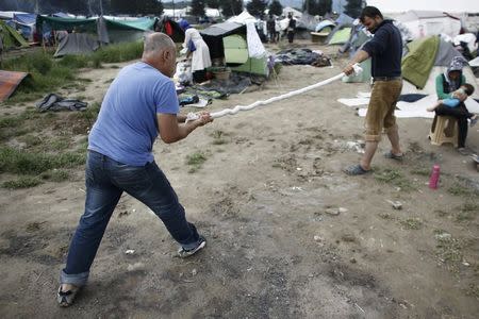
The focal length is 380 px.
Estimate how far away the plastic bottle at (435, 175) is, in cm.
437.1
